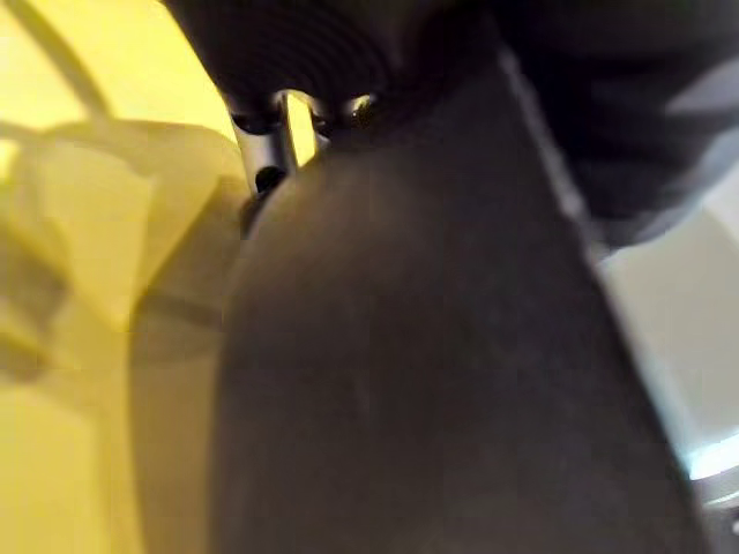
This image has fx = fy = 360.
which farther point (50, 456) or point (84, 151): Point (84, 151).
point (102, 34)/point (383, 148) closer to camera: Point (383, 148).
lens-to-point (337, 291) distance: 2.0 inches.
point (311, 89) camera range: 2.7 inches.
